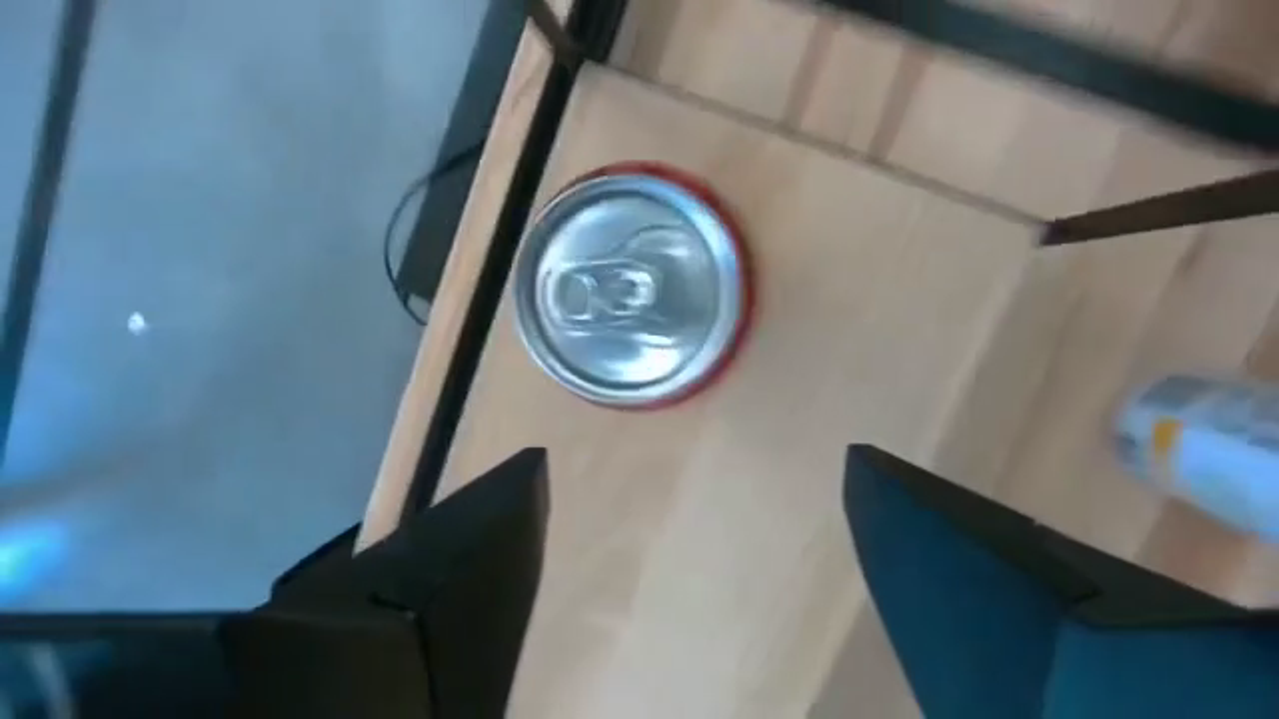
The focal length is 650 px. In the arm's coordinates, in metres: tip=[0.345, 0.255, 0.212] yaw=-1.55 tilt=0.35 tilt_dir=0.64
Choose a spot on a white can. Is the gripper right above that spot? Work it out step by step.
White can: at (1196, 426)
Where the gripper would land: (752, 383)
Gap right in the picture ≈ 0.169 m
Gap up in the picture ≈ -0.016 m
Picture right, in the arm's axes = (cos(yaw), sin(yaw)) = (cos(-1.55), sin(-1.55)) = (0.021, -1.000)
Picture up, in the arm's axes = (-sin(yaw), cos(yaw)) = (1.000, 0.021)
Move = gap right × picture right + gap up × picture up = 0.169 × (0.021, -1.000) + (-0.016) × (1.000, 0.021) = (-0.012, -0.169) m
Goal = tip + move = (0.345, 0.255) + (-0.012, -0.169) = (0.333, 0.086) m
Length of the move = √((-0.012)² + (-0.169)²) = 0.169 m
Lined up (within 0.02 m)? 0.169 ≥ 0.02, so no
